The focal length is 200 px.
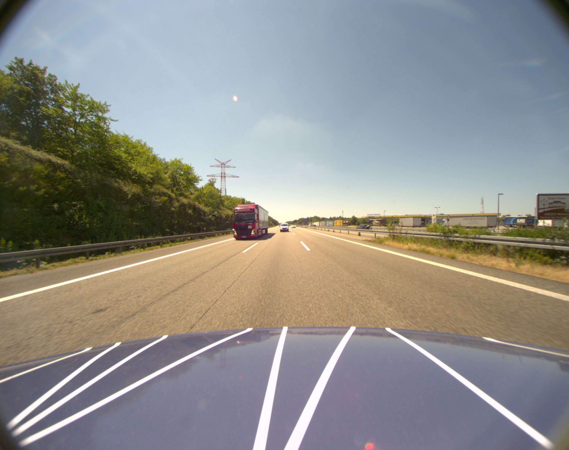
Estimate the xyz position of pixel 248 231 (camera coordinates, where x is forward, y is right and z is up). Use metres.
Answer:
(21.18, -3.97, -0.49)

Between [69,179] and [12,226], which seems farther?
[69,179]

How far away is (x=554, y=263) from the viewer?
6075mm

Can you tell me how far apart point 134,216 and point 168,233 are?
4.09 m

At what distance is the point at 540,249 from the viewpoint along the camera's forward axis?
633cm

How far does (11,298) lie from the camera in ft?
16.5

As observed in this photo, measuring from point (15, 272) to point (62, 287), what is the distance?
545cm

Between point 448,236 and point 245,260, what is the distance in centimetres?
991

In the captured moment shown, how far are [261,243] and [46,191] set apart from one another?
13.4 metres

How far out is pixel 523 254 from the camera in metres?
6.90

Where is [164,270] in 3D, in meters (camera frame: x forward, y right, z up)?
(7.69, -4.65, -1.68)

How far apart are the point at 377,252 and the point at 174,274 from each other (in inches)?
370

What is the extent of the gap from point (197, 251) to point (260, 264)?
6.80m

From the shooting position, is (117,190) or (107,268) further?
(117,190)

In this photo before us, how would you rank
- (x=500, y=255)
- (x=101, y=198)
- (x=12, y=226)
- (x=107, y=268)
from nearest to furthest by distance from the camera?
1. (x=500, y=255)
2. (x=107, y=268)
3. (x=12, y=226)
4. (x=101, y=198)

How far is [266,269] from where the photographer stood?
297 inches

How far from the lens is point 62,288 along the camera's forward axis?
5.86 metres

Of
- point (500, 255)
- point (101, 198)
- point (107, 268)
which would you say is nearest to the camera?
point (500, 255)

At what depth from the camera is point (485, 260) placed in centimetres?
768

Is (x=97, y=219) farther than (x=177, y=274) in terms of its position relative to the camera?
Yes

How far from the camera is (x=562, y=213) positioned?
2148 cm

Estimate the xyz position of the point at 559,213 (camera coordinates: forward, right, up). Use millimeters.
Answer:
(21482, 29387, 1495)

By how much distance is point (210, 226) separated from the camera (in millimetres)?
33234
